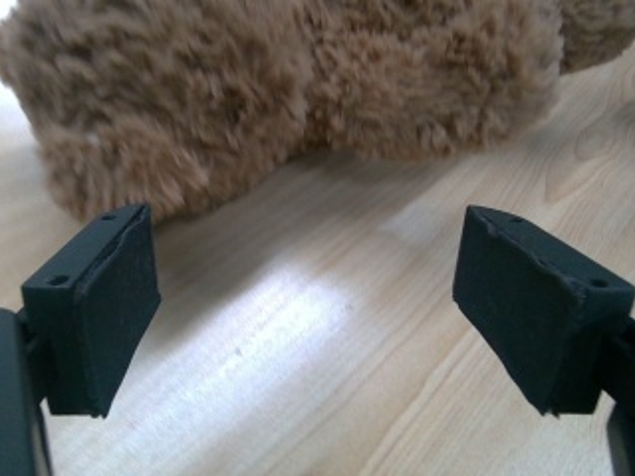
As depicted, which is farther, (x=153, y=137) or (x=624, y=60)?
(x=624, y=60)

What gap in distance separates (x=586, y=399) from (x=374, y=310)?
0.406ft

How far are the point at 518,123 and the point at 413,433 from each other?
0.156 meters

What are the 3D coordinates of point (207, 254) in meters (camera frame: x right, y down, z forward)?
(-0.054, 0.008, 0.205)

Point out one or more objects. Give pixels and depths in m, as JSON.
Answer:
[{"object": "teddy bear", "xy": [286, 90], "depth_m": 0.186}]

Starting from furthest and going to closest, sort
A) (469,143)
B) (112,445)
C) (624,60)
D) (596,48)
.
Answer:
(624,60)
(596,48)
(469,143)
(112,445)

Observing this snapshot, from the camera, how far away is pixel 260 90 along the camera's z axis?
180mm

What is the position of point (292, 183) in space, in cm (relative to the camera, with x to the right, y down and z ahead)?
(-1.5, -3.1, 24.3)

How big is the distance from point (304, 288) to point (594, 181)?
20.9 cm

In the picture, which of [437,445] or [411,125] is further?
[411,125]

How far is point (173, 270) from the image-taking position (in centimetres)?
19.6

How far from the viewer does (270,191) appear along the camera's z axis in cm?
23.7

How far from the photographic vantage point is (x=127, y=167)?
6.65 inches

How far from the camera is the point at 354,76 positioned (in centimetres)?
20.8

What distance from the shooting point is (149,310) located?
0.324 feet

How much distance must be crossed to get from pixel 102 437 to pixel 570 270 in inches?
6.17

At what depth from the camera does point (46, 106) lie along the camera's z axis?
161 millimetres

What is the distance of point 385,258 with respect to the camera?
0.222 meters
